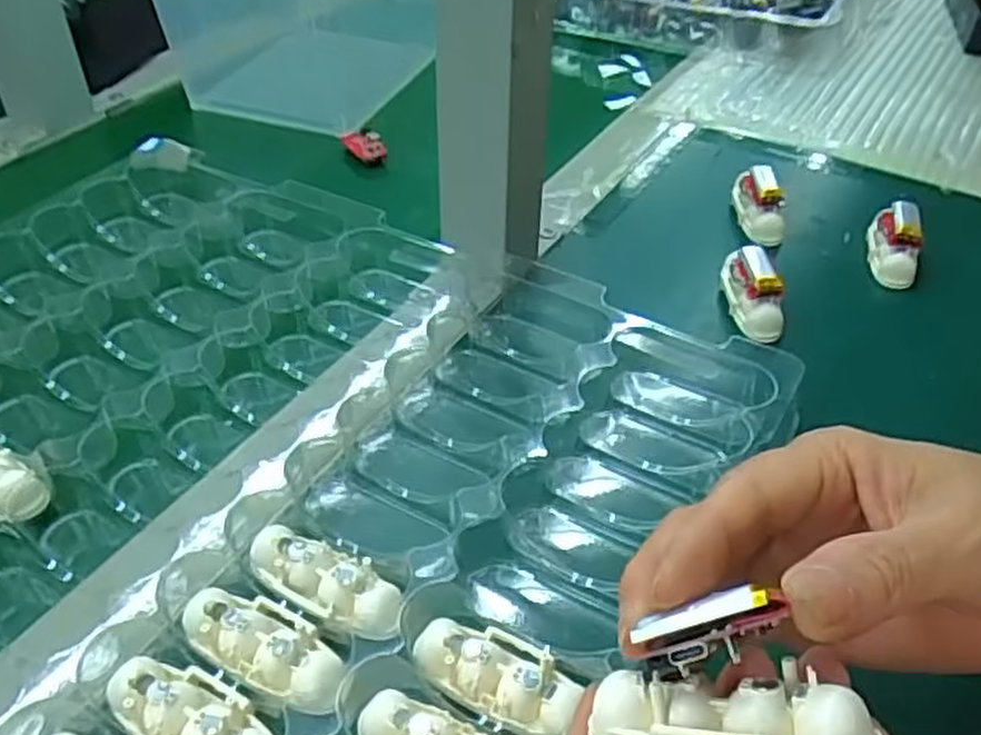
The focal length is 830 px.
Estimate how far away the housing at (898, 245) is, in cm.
45.0
